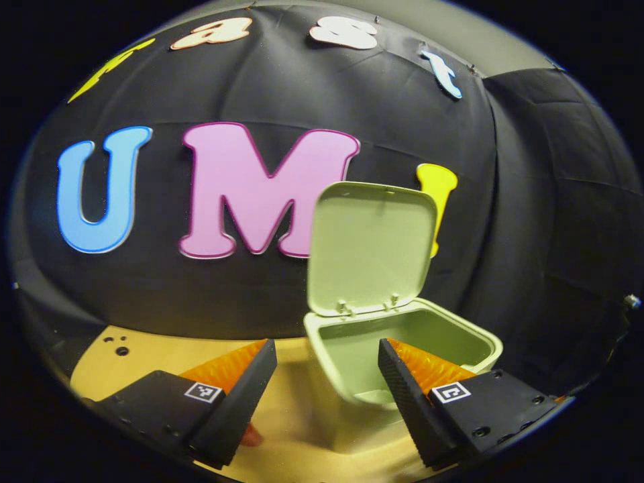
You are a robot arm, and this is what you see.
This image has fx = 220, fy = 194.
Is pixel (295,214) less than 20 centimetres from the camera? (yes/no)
No
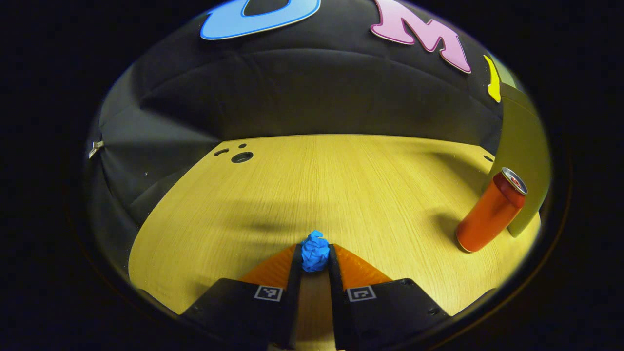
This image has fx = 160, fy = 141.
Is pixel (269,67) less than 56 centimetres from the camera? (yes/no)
Yes
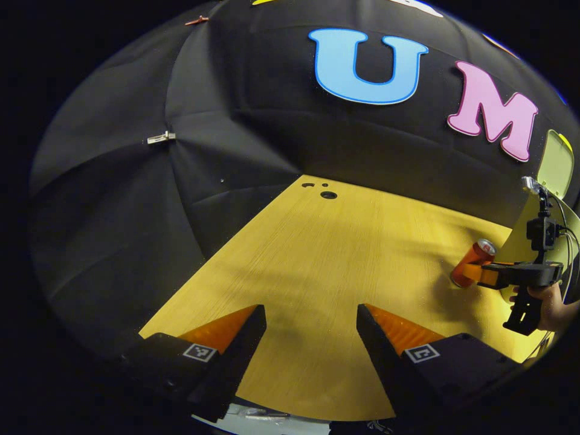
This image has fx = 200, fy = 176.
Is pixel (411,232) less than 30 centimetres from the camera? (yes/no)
No
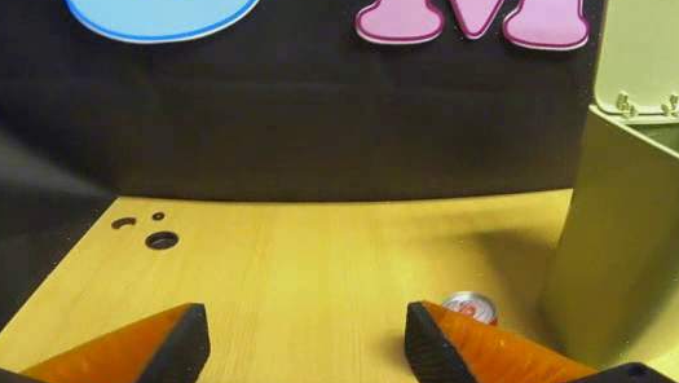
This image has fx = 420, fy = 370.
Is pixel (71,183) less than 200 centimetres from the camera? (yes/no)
Yes
